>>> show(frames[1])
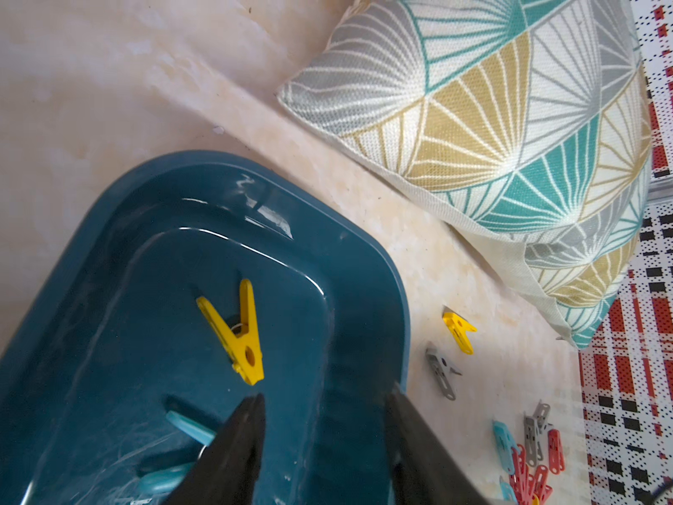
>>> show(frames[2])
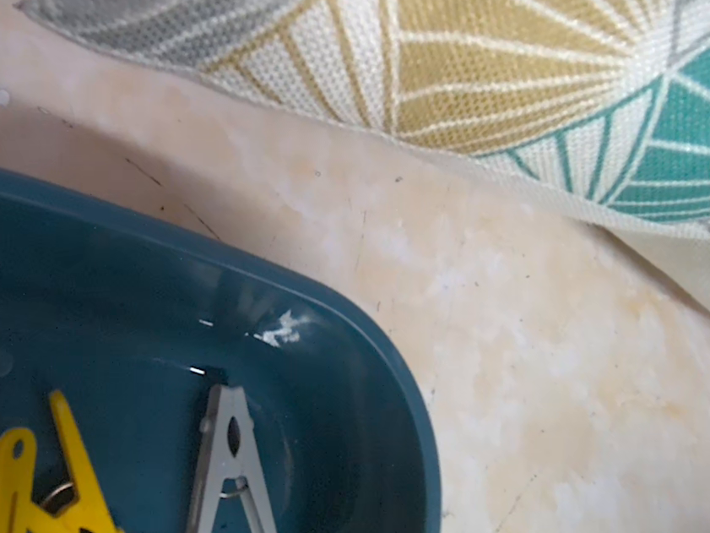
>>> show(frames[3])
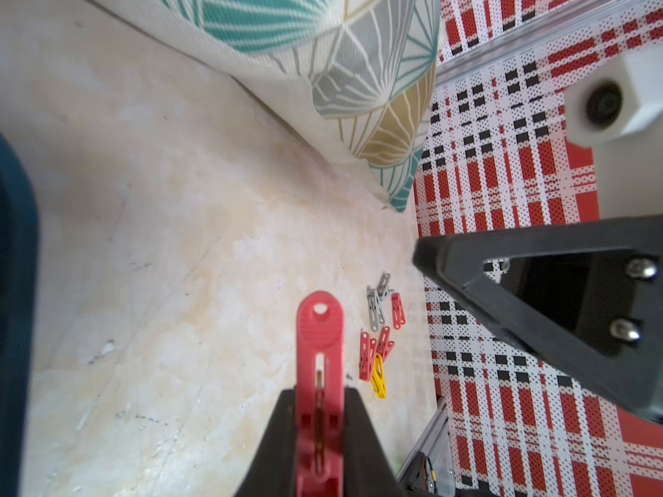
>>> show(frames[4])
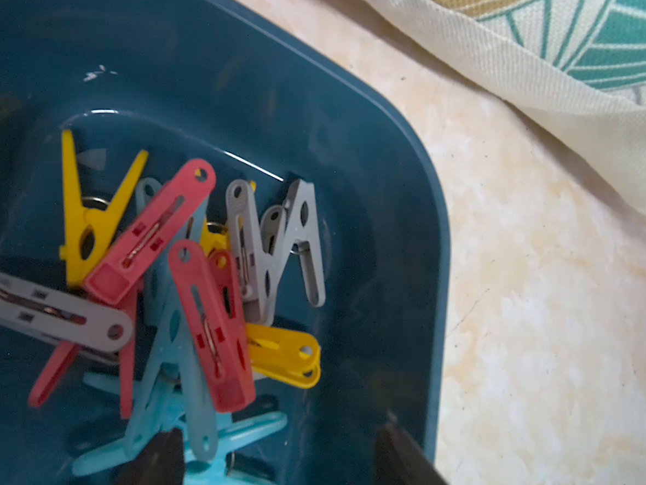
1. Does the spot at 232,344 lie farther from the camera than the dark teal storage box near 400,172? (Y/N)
N
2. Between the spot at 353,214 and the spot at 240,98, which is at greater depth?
spot at 353,214
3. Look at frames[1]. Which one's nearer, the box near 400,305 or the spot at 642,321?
box near 400,305
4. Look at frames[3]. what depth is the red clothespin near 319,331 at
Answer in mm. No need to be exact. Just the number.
69
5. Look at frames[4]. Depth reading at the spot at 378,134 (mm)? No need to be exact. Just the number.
147
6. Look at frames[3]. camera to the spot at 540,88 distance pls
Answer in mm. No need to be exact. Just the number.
617
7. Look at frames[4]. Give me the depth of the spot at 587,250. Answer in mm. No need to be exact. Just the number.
332
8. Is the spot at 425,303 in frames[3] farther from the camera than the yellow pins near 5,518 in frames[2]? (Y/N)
Y
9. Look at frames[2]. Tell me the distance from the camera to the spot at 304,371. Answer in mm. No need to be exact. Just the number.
173
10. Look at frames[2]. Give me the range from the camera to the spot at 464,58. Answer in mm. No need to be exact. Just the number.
143
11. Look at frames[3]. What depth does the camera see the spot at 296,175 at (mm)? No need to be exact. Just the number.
305
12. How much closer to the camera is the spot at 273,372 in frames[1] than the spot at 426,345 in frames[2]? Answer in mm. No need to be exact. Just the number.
66
